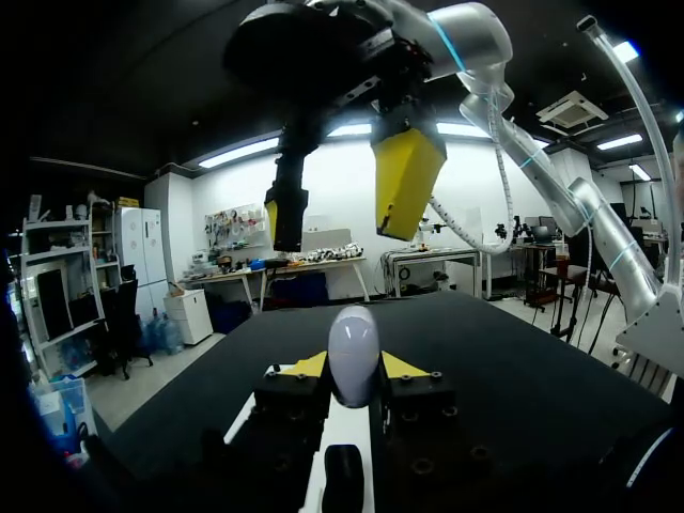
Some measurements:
<question>Which of the point at (488, 231) and the case at (353, 351) is the camera farther from?
A: the point at (488, 231)
B: the case at (353, 351)</question>
<answer>A: the point at (488, 231)</answer>
<question>Give me the direct distance from the point at (174, 258) to the case at (353, 351).
A: 0.71 metres
B: 2.16 metres
C: 1.24 metres
D: 3.77 metres</question>
<answer>D: 3.77 metres</answer>
<question>The point at (174, 258) is how far from the camera?
A: 1.52 metres
B: 2.60 metres</question>
<answer>B: 2.60 metres</answer>
<question>Please determine whether the point at (440, 301) is closer to the camera than the point at (164, 259).
A: Yes
B: No</question>
<answer>A: Yes</answer>
<question>the point at (310, 339) further from lens than the point at (213, 140)
A: No
B: Yes</question>
<answer>A: No</answer>
<question>How far does the point at (310, 339) sit from the point at (440, 301)?
A: 0.13 metres
B: 0.22 metres
C: 0.63 metres
D: 0.38 metres</question>
<answer>D: 0.38 metres</answer>
<question>What's the 3D distance the point at (419, 254) to the point at (164, 259)?
A: 10.75 metres
B: 6.23 metres
C: 3.62 metres
D: 18.53 metres</question>
<answer>C: 3.62 metres</answer>
